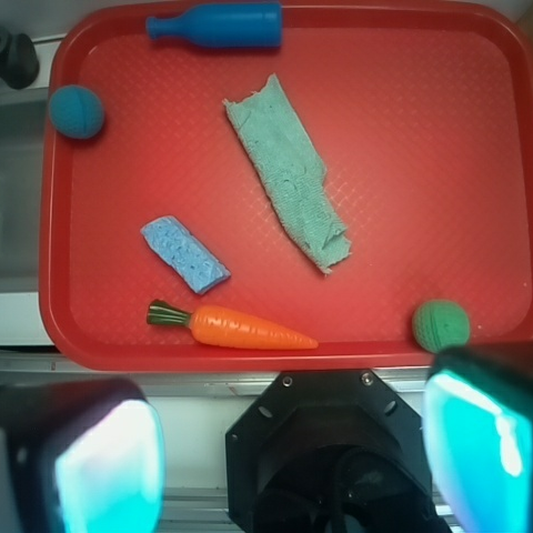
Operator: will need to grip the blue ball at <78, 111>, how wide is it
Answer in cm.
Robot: ~4.1 cm
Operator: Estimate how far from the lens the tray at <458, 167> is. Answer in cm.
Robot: ~30.6 cm
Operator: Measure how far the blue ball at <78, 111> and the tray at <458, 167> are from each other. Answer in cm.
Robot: ~31.0 cm
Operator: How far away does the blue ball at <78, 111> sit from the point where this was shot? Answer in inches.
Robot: ~10.7 in
